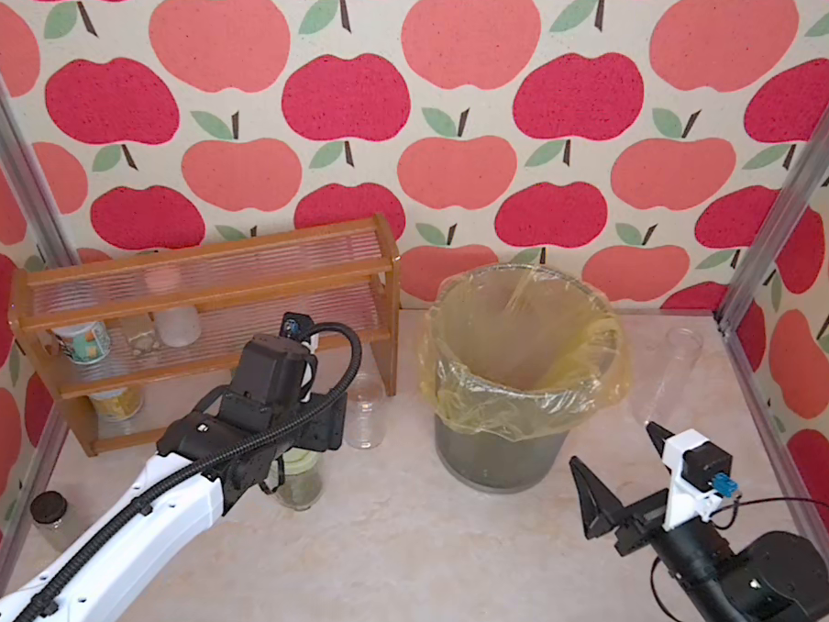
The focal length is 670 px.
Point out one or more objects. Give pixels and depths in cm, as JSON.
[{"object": "white bottle on shelf", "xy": [178, 326], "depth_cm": 97.1}, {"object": "yellow container lower shelf", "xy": [121, 403], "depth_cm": 103.4}, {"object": "small glass jar on shelf", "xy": [147, 349], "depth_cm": 96.4}, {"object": "metal mesh trash bin", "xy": [476, 459], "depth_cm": 97.3}]
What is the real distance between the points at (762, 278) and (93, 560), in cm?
115.9
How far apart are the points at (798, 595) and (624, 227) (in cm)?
76.5
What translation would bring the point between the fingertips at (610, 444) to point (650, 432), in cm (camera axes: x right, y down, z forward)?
4.5, -1.2, 0.8
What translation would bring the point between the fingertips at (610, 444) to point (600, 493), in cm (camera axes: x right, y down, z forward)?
-3.2, 3.9, -6.5
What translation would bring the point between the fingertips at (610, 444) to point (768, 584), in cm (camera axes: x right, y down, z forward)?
5.5, 8.8, -18.4
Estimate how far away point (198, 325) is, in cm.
98.3
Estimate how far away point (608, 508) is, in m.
0.614
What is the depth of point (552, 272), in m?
0.906
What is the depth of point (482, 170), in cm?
106.0
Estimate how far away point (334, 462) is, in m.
1.040
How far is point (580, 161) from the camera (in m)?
1.047
